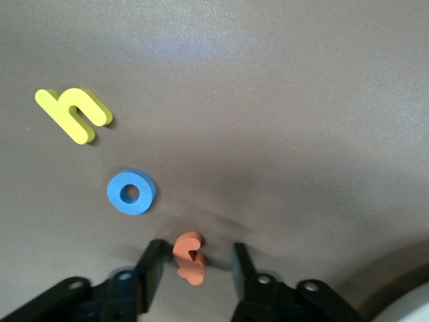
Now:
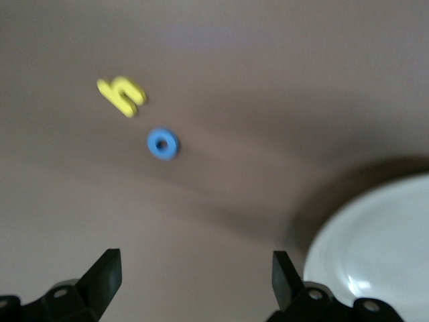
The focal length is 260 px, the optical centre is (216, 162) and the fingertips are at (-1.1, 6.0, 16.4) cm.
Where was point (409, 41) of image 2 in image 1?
out of view
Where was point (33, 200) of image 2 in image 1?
out of view
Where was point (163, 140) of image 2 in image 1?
[133, 187]
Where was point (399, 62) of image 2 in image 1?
out of view
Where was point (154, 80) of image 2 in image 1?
[128, 95]
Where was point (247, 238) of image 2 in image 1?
out of view
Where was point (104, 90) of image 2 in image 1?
[45, 100]
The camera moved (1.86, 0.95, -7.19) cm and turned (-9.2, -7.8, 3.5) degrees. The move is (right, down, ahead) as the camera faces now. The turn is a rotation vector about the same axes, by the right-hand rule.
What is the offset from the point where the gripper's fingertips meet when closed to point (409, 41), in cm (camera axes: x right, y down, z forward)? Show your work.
In image 1: out of view, so can't triangulate
Depth ~ 16.8 cm
Right of the camera ~ 12.6 cm
Down from the camera ~ -7.9 cm
From the fingertips = (right, down, depth) - fingertips = (12.6, -7.9, 16.8) - (-1.1, 6.0, 16.4) = (13.7, -13.9, 0.4) cm
Between the fingers? no
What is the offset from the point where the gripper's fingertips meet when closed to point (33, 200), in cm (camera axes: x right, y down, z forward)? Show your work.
In image 1: out of view, so can't triangulate
Depth ~ 27.9 cm
Right of the camera ~ -19.9 cm
Down from the camera ~ 4.2 cm
From the fingertips = (right, down, depth) - fingertips = (-19.9, 4.2, 27.9) - (-1.1, 6.0, 16.4) = (-18.8, -1.8, 11.5) cm
Between the fingers? no
